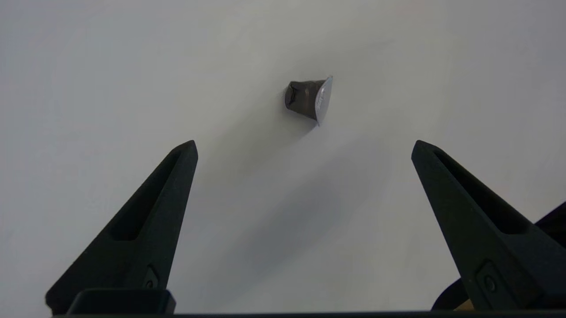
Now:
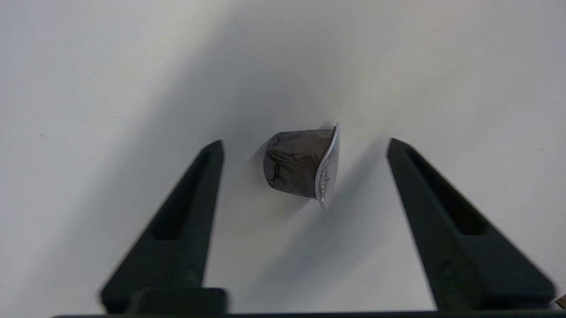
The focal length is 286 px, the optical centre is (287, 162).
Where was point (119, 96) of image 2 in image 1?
[211, 41]
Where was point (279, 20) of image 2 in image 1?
[309, 18]
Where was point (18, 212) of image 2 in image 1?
[123, 101]
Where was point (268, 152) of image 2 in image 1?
[290, 87]
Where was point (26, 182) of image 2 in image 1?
[137, 82]
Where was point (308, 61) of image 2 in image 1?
[321, 43]
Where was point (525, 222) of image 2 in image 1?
hidden
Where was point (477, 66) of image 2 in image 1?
[415, 66]
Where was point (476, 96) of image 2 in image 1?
[415, 85]
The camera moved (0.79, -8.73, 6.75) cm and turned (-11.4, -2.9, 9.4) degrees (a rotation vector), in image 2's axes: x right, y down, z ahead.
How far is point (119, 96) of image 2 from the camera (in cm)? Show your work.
In image 1: (211, 41)
Lens distortion: small
With the camera's turn undone = (211, 41) rotated by (11.4, 2.9, -9.4) degrees = (194, -16)
Shift in y = -16 − 96 = -112 px
Pixels from centre = -16 − 162 = -178 px
Depth = (focal length × move down − pixels from centre × move ahead) / shift = (286 × (-8.73) − (-178) × 6.75) / (-112) = (-2496.78 − (-1201.5)) / (-112) = -1295.28 / (-112) = 11.6 cm
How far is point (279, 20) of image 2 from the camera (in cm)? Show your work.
In image 1: (309, 18)
Lens distortion: small
With the camera's turn undone = (309, 18) rotated by (11.4, 2.9, -9.4) degrees = (295, -66)
Shift in y = -66 − 20 = -86 px
Pixels from centre = -66 − 162 = -228 px
Depth = (focal length × move down − pixels from centre × move ahead) / shift = (286 × (-8.73) − (-228) × 6.75) / (-86) = (-2496.78 − (-1539)) / (-86) = -957.78 / (-86) = 11.1 cm
